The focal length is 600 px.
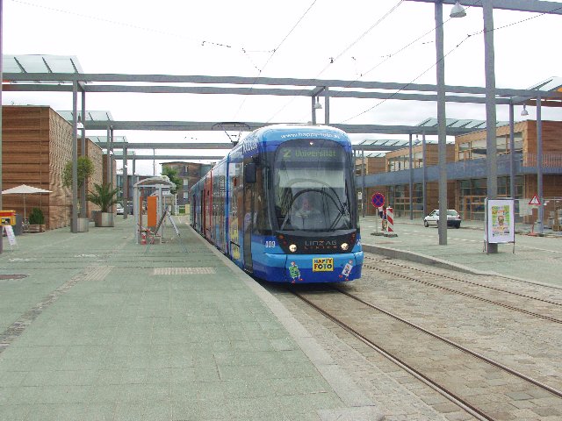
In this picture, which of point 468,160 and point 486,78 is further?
point 468,160

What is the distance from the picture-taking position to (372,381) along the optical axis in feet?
18.6

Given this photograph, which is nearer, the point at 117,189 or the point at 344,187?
the point at 344,187

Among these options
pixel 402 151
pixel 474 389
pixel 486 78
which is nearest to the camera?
pixel 474 389

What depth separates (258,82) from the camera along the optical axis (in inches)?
1160

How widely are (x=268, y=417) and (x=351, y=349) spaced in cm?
282

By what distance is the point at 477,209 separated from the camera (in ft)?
162

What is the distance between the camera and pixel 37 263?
15016 millimetres

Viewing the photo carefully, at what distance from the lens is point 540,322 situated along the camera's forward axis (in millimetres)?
8680

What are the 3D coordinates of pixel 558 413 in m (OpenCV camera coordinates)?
(2.26, 1.65, 4.85)

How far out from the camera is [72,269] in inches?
533

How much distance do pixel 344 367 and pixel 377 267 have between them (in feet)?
34.3

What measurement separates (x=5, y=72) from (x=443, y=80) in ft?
66.6

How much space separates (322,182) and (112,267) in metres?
5.65

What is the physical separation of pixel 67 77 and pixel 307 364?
91.1ft

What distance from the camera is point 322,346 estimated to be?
280 inches

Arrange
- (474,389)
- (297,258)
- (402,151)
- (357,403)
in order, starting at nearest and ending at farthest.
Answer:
(357,403) → (474,389) → (297,258) → (402,151)

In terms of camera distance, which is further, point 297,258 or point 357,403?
point 297,258

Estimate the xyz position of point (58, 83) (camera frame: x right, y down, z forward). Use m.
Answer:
(-12.23, -6.97, 32.81)

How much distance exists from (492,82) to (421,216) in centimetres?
4340

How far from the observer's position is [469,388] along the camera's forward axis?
5527mm

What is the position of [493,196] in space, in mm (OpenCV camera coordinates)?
(6508, -445, 18328)

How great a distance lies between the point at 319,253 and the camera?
1120 centimetres
